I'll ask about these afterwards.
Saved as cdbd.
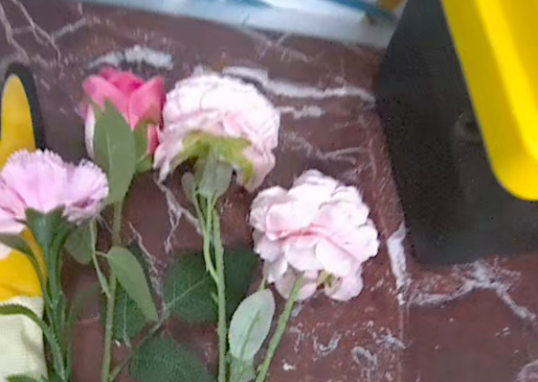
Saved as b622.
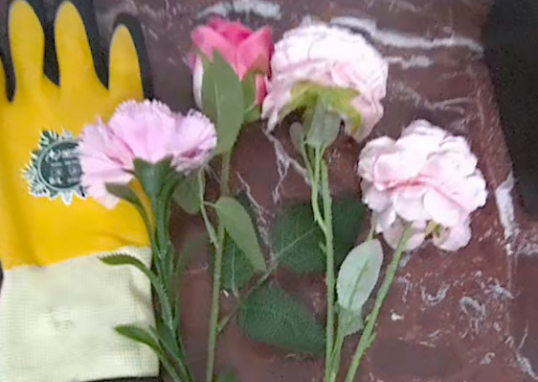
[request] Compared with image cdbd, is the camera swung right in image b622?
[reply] No
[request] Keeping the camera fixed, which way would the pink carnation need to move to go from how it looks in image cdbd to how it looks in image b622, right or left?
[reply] Right
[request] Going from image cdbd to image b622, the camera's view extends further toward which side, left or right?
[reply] Left
